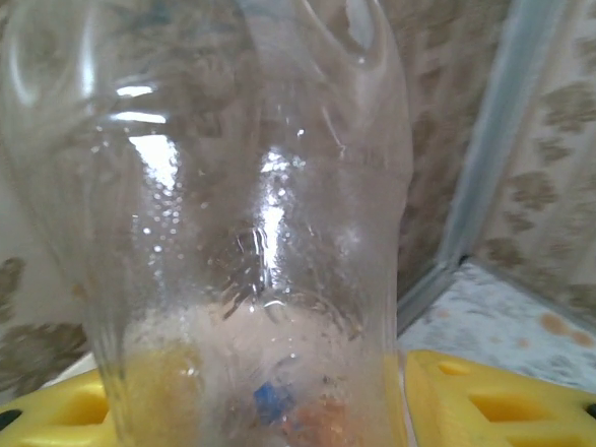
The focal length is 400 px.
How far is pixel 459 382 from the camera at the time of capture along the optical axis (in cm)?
7.1

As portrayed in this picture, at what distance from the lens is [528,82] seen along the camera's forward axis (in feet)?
1.720

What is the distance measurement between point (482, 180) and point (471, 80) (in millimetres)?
196

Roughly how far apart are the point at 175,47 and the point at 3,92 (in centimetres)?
9.9

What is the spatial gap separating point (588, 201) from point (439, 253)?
0.834 feet

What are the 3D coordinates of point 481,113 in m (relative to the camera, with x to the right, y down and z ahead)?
(0.260, -0.156, 0.555)

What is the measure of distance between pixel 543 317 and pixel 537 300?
1.40 inches

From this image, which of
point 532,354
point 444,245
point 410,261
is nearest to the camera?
point 532,354

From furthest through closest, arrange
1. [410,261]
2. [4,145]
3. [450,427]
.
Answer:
[410,261] → [4,145] → [450,427]

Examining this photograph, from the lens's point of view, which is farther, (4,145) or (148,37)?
(148,37)

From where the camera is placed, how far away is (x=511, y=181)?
61.7 centimetres

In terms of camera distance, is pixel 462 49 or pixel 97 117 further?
pixel 462 49

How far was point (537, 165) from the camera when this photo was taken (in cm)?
57.5

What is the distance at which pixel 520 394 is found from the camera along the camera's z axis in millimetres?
67

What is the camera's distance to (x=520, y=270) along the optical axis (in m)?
0.681

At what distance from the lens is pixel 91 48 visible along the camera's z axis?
22.3 cm

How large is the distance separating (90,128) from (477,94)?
1.567 ft

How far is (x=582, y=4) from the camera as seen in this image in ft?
1.481

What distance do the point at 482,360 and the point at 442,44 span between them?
0.429 m

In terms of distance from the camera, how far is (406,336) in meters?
0.597

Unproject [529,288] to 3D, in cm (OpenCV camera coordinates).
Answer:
(39.6, 11.0, 67.4)

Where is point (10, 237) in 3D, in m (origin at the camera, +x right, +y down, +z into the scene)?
(-0.155, 0.007, 0.211)
